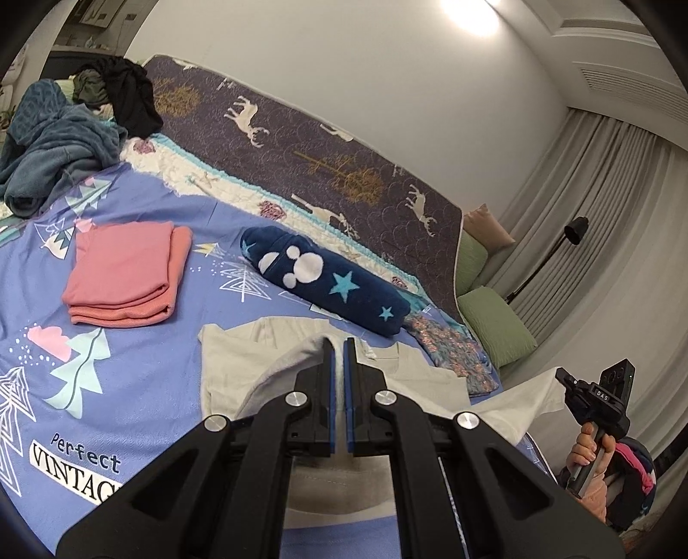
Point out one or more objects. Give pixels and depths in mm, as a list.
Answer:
- folded pink garment (124, 271): 317 mm
- rolled navy star-print fleece (327, 284): 511 mm
- pale grey-beige shirt (240, 366): 276 mm
- blue bedspread (129, 353): 248 mm

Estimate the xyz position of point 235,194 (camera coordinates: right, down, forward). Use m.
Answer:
(-0.328, -0.266, 0.755)

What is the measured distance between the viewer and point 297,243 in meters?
0.549

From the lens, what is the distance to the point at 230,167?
867 millimetres

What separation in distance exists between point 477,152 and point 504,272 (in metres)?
0.833

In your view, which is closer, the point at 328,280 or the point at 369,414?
the point at 369,414

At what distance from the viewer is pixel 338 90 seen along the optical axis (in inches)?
43.22

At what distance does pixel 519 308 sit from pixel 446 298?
58.9 centimetres

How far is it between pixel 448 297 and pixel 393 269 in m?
0.426

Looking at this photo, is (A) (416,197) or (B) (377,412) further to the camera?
(A) (416,197)

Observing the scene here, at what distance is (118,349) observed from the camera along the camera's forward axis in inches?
9.64

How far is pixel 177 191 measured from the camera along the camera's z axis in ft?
2.038

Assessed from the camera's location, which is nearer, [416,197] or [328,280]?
[328,280]

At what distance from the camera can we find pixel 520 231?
1.551 m

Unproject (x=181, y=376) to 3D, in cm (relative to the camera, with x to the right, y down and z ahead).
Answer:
(-17.9, 10.9, 24.6)

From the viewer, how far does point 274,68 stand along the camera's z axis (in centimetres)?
97.1

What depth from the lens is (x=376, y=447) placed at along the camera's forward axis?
6.6 centimetres

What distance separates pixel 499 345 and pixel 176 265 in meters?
1.400
